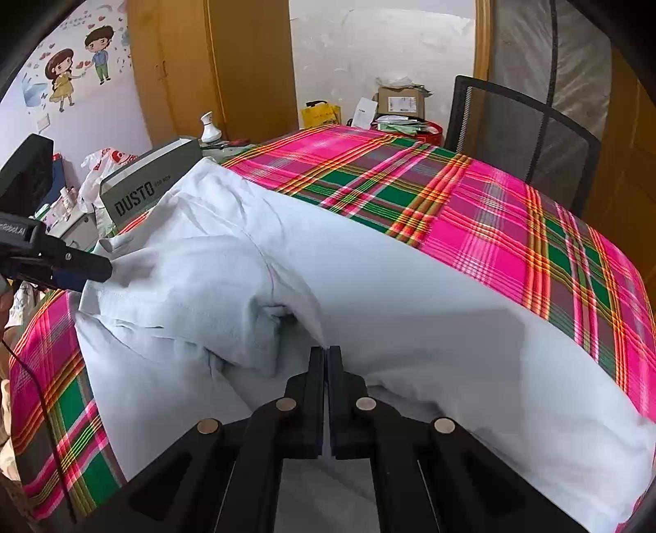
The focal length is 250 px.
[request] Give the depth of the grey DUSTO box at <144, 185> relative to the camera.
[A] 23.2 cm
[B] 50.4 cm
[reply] B
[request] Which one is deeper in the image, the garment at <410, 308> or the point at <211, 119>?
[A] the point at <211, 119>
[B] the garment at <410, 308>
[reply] A
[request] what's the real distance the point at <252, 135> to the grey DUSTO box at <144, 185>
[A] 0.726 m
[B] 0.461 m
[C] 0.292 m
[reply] A
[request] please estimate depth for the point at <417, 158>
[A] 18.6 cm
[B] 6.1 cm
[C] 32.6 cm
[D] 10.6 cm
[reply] C
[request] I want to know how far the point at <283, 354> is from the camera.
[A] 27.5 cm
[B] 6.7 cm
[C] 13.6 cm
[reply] C
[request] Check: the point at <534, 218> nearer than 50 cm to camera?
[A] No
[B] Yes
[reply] B
